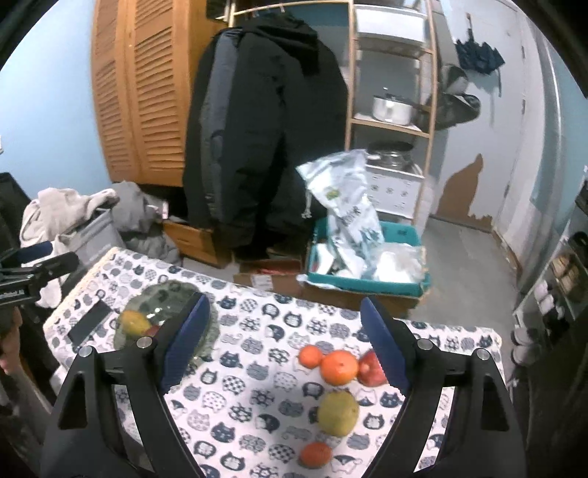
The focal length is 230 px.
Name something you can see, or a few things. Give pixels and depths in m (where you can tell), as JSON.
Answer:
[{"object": "teal crate", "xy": [364, 284], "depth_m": 0.554}, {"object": "red apple", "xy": [369, 365], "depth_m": 0.320}, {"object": "plate", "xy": [162, 294], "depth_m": 0.497}, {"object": "black phone", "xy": [89, 321]}, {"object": "wooden shelf", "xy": [389, 126], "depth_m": 0.626}, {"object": "green-yellow fruit", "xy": [338, 413], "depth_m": 0.251}]

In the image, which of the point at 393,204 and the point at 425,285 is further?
the point at 393,204

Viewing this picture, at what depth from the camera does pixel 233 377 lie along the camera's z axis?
1.098ft

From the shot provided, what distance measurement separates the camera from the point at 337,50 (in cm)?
73.9

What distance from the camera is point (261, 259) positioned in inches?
39.42

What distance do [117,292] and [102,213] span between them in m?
0.280

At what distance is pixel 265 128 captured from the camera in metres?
0.560

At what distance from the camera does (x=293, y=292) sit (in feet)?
2.850

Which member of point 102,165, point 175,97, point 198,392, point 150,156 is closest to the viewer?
point 198,392

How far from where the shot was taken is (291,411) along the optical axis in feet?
0.978

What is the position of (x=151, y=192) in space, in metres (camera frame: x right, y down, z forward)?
(-0.701, -0.241, 1.039)

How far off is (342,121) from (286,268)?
0.612 m

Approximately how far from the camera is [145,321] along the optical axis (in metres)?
0.398

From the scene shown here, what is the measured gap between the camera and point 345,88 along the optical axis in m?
0.753

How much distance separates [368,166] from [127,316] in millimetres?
791

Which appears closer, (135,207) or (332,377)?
(332,377)

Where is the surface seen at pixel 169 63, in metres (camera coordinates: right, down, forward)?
(-0.407, -0.617, 0.544)

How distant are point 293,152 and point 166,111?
52.4 centimetres
